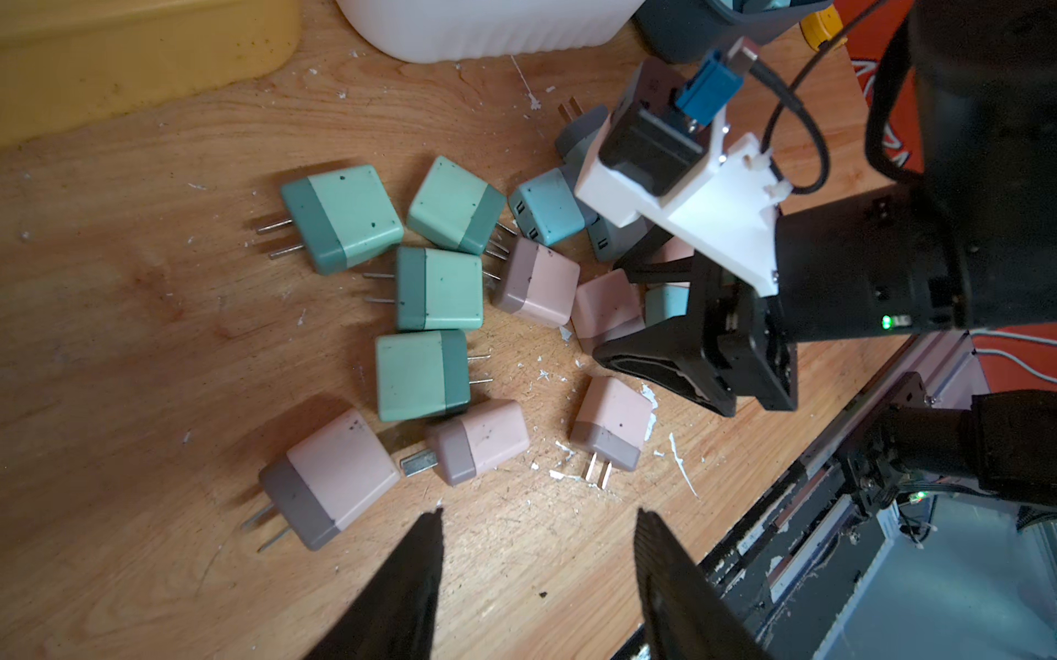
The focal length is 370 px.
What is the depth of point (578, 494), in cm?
24.2
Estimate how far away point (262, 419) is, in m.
0.177
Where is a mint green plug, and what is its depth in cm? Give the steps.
Position in the image: (343, 214)
Opposite edges: (301, 234), (386, 193)
Apparent size = √((386 − 301)² + (234 − 193)²) = 94 px
Actual size ≈ 4.5 cm
Distance = focal length × actual size ÷ apparent size = 370 × 4.5 ÷ 94 = 17.7 cm
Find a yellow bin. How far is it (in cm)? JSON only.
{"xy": [115, 60], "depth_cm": 14.2}
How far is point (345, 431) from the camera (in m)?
0.169
